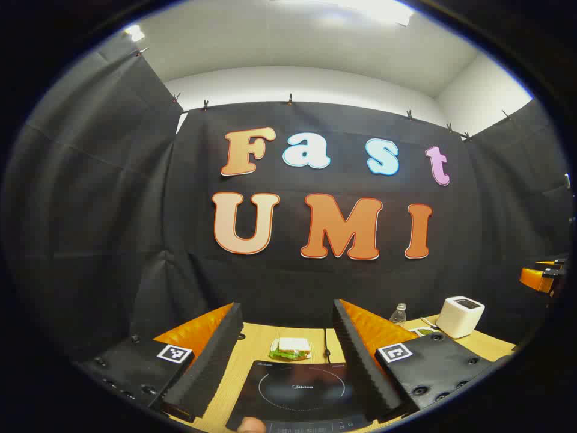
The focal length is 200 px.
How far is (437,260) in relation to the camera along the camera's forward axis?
67.7cm

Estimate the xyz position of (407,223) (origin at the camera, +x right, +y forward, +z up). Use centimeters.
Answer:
(54.6, 75.9, -3.4)

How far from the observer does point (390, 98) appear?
3.178ft

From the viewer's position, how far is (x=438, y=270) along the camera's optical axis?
0.663 meters

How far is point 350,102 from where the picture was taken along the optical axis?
3.270ft

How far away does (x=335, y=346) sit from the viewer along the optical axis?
53.9cm

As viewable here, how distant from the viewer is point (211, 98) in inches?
40.72

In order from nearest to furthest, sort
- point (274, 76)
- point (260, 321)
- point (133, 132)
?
point (133, 132) < point (260, 321) < point (274, 76)

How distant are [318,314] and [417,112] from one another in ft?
5.227

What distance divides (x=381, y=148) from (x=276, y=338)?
43.31 inches

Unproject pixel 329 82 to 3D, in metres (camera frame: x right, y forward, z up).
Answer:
(0.297, 1.036, 1.094)

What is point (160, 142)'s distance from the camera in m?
0.772

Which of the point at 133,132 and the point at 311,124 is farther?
the point at 311,124

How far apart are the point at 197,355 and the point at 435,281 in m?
0.982

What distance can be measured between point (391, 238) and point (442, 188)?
1.437 ft

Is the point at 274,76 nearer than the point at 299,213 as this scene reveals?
No

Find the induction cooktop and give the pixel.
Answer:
[300, 394]

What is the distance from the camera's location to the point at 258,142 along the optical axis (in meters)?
0.903
